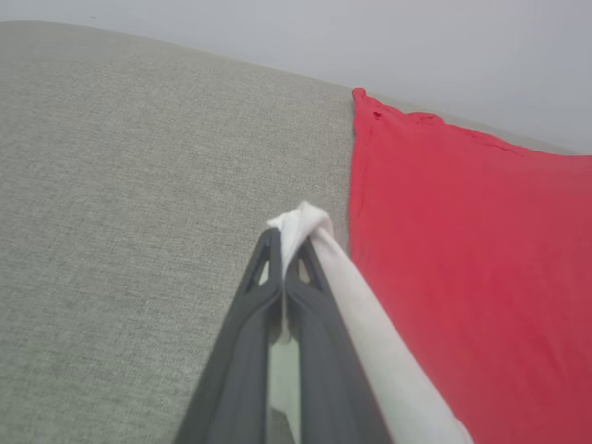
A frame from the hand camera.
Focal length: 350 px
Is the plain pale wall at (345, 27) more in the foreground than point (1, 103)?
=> No.
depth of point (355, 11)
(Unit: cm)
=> 49.4 cm.
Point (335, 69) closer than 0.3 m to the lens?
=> No.
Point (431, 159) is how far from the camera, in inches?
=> 12.1 in.
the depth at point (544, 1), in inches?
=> 17.9 in.
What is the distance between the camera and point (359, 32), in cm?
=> 51.4 cm.
